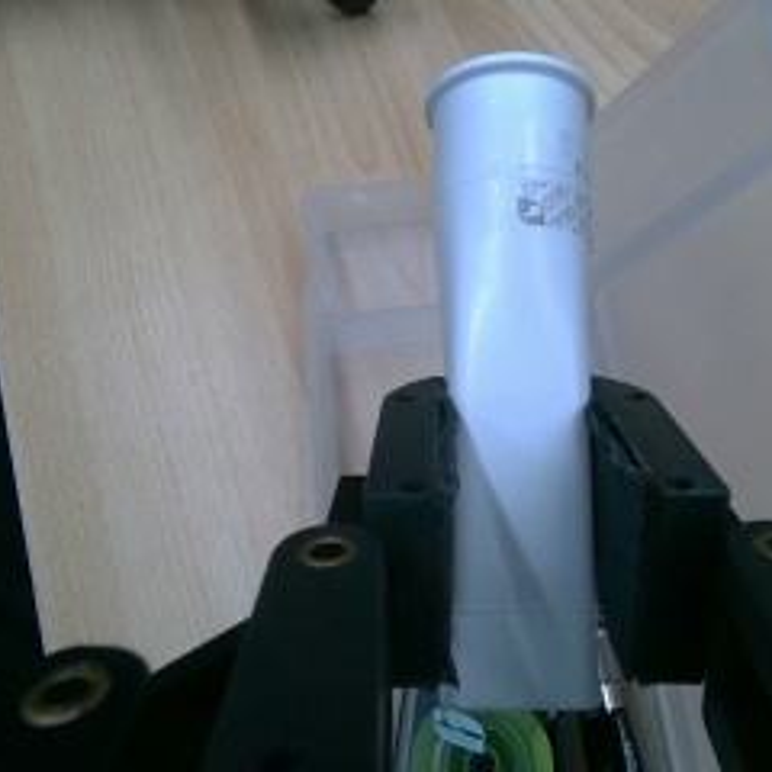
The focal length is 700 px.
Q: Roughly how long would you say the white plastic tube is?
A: About 3.5 in
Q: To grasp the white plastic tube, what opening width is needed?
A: About 0.8 in
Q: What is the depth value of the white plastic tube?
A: About 3.7 in
